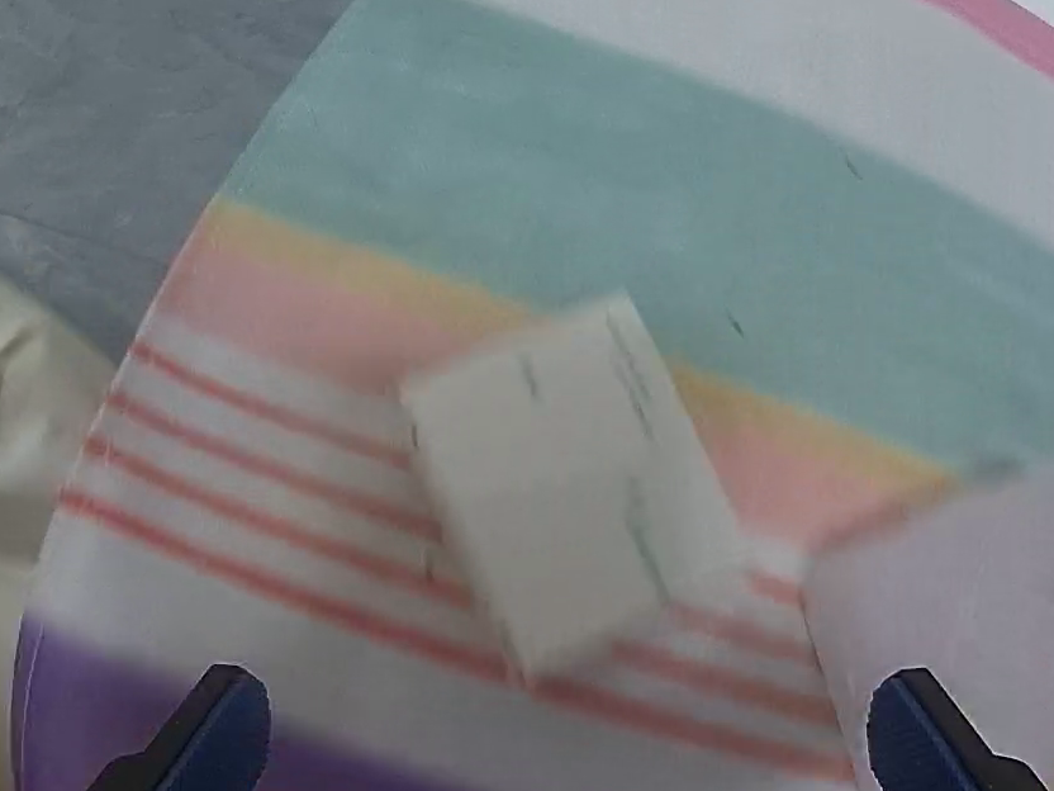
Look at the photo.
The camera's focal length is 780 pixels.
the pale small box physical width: 5.8 cm
